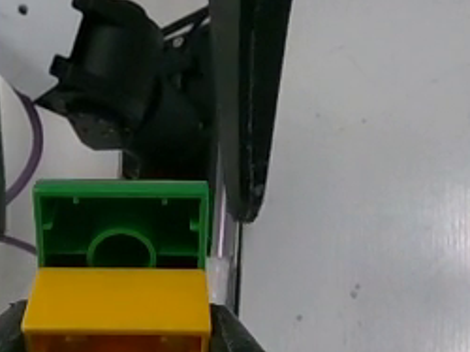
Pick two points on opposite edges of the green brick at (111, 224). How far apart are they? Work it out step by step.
Physical size ~ 3.3 cm
Edges: (36, 224), (207, 224)
Size in pixels = 207 - 36 = 171 px
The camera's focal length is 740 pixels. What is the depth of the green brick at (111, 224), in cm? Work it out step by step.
Depth = focal length * physical size / size in pixels = 740 * 3.3 / 171 = 14.3 cm
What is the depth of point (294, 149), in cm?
52.4
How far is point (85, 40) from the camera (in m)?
0.468
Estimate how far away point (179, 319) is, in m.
0.126
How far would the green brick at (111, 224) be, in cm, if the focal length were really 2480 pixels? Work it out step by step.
Depth = focal length * physical size / size in pixels = 2480 * 3.3 / 171 = 47.9 cm
